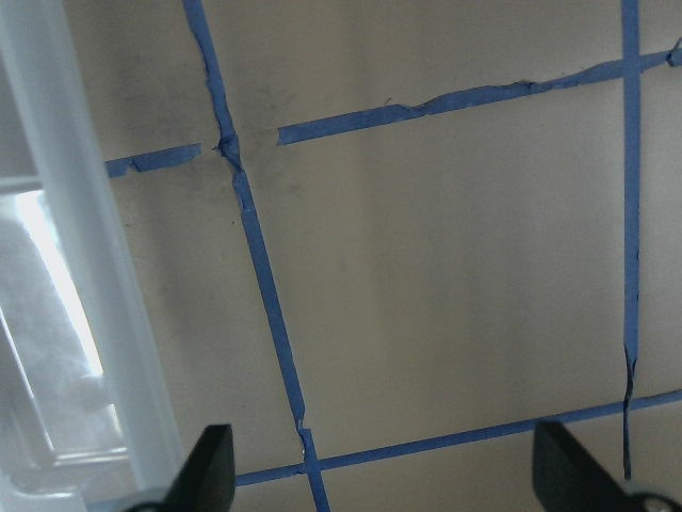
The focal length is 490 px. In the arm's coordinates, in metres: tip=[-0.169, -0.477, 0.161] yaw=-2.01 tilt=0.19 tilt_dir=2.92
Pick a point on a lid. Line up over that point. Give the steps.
Lid: pixel (75, 277)
Where the gripper would land: (351, 275)
Gap right in the image ≈ -0.176 m
Gap up in the image ≈ 0.003 m
Image right, in the arm's axes = (cos(yaw), sin(yaw)) = (cos(-2.01), sin(-2.01)) = (-0.425, -0.905)
Image up, in the arm's axes = (-sin(yaw), cos(yaw)) = (0.905, -0.425)
Move = gap right × image right + gap up × image up = -0.176 × (-0.425, -0.905) + 0.003 × (0.905, -0.425) = (0.078, 0.158) m
Target = tip + move = (-0.169, -0.477) + (0.078, 0.158) = (-0.091, -0.319) m
Length of the move = √(0.078² + 0.158²) = 0.176 m
Lined up already (within 0.02 m)? 0.176 ≥ 0.02, so no
